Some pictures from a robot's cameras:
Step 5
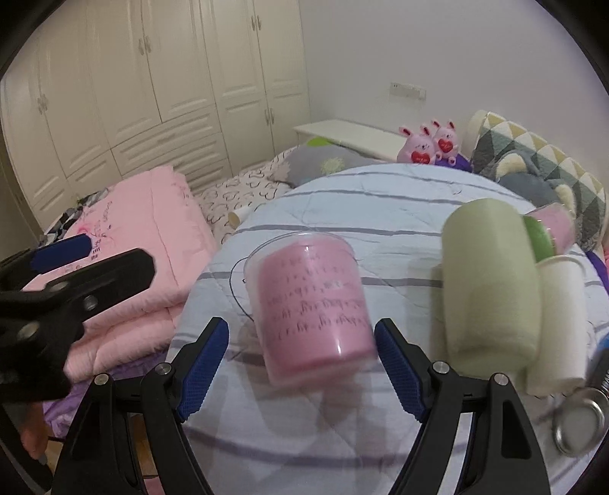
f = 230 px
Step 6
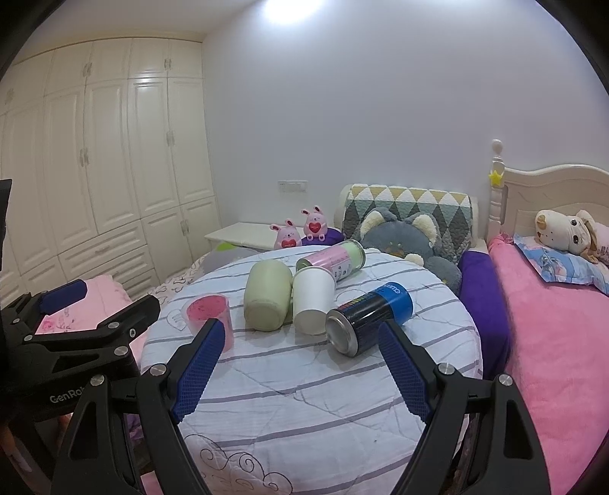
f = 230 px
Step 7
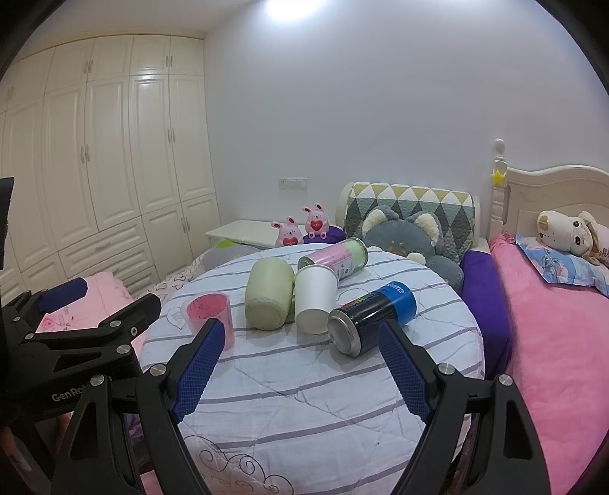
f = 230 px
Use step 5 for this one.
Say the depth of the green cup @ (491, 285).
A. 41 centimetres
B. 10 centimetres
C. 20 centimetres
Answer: B.
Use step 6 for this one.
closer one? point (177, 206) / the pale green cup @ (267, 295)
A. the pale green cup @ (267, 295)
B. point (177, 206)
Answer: A.
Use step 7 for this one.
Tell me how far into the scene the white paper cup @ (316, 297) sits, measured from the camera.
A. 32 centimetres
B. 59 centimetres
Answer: A.
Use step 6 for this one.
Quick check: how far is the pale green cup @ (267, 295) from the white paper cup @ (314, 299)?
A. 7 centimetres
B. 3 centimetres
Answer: A.
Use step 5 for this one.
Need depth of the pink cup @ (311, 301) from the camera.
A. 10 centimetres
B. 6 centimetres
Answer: A.
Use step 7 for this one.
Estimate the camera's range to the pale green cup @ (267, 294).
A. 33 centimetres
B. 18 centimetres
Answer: A.
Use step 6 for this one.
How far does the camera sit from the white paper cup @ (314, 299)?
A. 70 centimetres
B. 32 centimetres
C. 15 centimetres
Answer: B.
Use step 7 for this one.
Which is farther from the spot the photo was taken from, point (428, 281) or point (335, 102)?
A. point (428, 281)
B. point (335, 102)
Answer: B.
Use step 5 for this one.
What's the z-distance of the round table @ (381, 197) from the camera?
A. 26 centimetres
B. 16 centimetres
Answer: A.
